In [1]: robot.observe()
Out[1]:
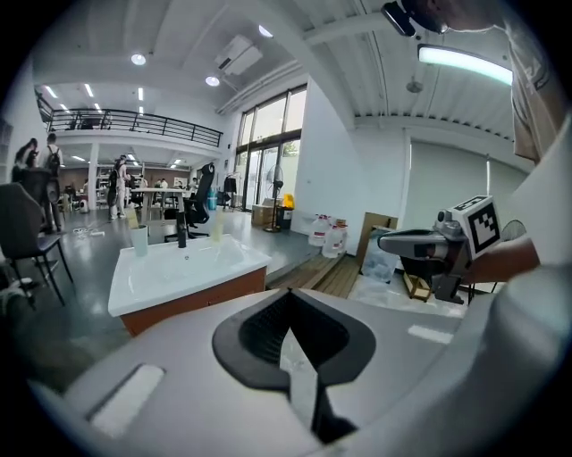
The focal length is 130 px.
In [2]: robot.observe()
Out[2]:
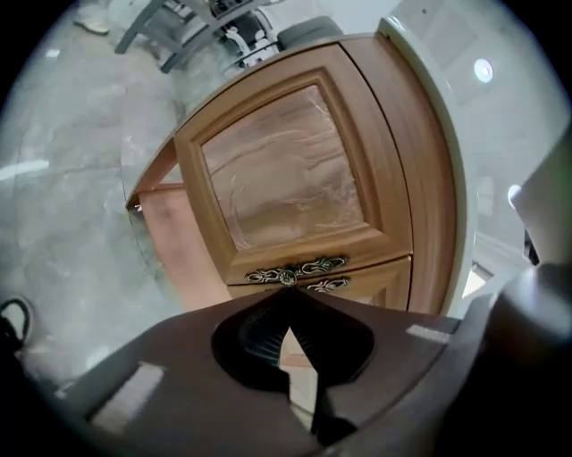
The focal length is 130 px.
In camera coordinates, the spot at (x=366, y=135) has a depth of 12 cm.
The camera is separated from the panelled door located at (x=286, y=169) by 15 cm.
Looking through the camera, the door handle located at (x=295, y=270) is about 15 cm away.
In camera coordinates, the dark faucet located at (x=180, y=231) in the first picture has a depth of 54 cm.
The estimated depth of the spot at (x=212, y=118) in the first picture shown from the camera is 455 cm.
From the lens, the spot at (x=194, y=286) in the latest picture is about 38 cm away.
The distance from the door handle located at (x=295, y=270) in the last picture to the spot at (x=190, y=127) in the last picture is 26 cm.
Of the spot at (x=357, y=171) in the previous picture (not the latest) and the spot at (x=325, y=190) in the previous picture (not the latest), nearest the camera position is the spot at (x=357, y=171) in the previous picture (not the latest).
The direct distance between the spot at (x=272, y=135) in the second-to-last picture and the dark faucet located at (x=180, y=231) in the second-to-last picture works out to 446 cm.
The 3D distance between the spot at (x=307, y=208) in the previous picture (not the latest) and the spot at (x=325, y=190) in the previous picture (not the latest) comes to 57 cm.
